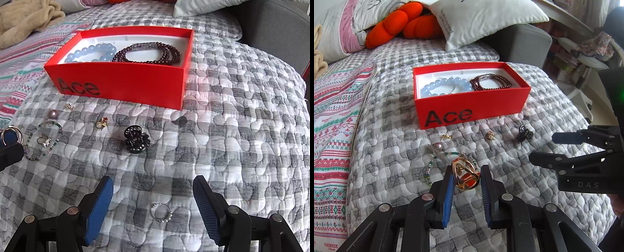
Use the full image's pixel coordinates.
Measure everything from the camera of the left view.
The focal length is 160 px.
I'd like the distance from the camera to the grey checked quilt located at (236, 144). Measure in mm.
149 millimeters
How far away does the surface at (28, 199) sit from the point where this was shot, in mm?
122 millimeters
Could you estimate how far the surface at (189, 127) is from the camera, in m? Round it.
0.16 meters
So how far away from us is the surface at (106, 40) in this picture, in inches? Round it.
8 inches
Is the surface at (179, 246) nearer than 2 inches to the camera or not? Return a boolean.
False
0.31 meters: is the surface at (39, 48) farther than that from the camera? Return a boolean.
True
